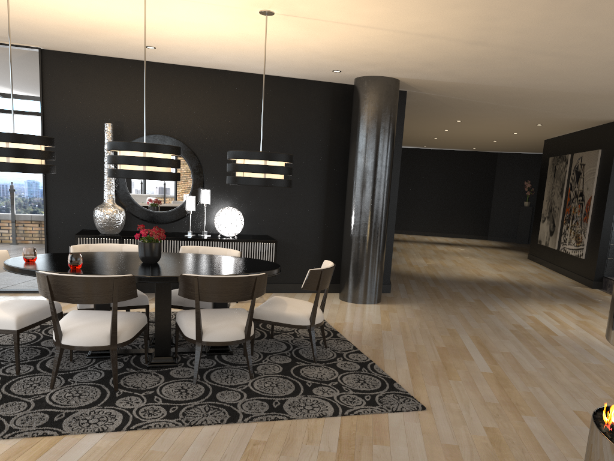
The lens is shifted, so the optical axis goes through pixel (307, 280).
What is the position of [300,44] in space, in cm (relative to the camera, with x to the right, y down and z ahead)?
(-6, -222, 497)

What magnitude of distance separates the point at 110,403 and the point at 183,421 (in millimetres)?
545

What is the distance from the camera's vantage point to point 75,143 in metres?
6.08

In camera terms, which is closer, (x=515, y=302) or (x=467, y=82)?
(x=467, y=82)

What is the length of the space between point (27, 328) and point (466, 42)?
423cm

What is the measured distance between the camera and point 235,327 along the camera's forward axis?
3855mm

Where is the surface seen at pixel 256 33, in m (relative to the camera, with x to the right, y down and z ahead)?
(-0.45, -2.20, 4.71)

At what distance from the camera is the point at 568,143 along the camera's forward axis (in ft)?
34.6

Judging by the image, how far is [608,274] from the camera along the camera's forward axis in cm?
883

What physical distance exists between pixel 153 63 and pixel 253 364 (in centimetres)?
395

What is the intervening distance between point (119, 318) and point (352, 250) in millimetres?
3491

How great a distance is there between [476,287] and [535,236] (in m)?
4.72

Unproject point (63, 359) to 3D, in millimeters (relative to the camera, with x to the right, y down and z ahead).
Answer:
(-1873, 605, 4077)

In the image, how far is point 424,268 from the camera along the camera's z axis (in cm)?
1009

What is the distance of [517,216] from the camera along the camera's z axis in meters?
16.5

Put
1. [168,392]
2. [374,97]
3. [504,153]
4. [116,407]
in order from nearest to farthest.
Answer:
[116,407]
[168,392]
[374,97]
[504,153]

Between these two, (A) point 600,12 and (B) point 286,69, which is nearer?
(A) point 600,12

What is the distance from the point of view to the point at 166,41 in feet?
17.0

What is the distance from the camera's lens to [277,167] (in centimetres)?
408

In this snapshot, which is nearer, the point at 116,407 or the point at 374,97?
the point at 116,407

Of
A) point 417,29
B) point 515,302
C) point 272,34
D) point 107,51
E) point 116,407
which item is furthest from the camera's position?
point 515,302

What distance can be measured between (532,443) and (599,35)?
3212mm

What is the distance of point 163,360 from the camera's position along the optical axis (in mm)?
4064
